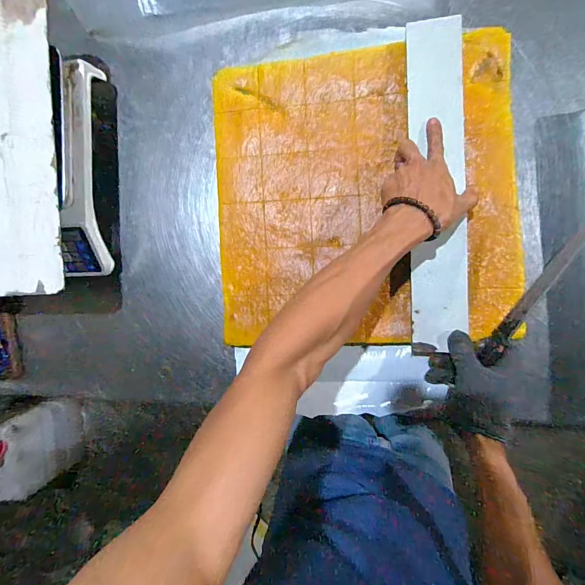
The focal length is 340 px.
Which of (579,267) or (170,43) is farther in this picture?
(170,43)

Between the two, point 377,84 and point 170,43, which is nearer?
point 377,84

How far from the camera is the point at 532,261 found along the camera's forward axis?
0.457 metres

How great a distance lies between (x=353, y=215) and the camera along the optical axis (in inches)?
19.27

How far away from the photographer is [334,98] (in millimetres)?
491

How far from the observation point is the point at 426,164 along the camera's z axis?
39.6cm

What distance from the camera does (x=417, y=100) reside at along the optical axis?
0.445 m

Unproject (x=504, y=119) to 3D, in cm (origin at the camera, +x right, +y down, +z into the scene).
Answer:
(29.0, -23.7, 44.6)

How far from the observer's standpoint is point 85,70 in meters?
0.514

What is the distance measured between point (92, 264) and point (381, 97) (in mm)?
494

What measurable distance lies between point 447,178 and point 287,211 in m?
0.224

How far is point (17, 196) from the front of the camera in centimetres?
49.4

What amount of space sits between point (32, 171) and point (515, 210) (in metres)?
0.645

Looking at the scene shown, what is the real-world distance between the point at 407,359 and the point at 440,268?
0.148 metres

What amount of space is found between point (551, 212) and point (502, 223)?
0.090 metres

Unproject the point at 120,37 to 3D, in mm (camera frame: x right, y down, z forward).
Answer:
(-272, -407, 544)

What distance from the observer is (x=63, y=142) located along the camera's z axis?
1.559ft

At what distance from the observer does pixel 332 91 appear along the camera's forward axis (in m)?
0.491

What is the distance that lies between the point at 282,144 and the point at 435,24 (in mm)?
254

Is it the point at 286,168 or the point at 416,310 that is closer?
the point at 416,310

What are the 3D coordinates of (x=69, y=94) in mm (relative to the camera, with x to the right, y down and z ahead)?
(-315, -282, 491)
